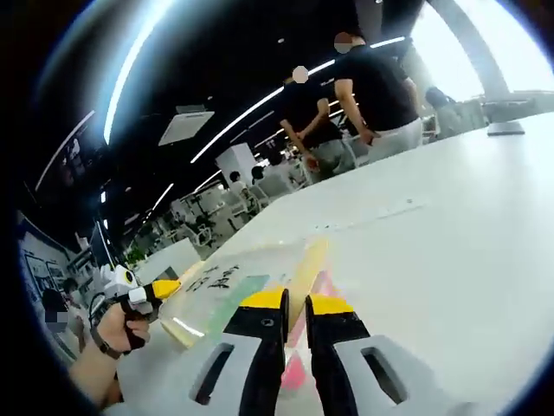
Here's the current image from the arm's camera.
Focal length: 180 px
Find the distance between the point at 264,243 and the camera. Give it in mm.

I'd estimate 533 millimetres.

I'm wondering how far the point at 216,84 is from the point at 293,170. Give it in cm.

Approximately 200.2 centimetres.

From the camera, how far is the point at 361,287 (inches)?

It's roughly 8.5 inches from the lens.

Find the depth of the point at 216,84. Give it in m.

Close to 2.300 metres.

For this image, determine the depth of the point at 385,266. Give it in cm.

Approximately 22.6 centimetres.

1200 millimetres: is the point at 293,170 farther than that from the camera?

yes

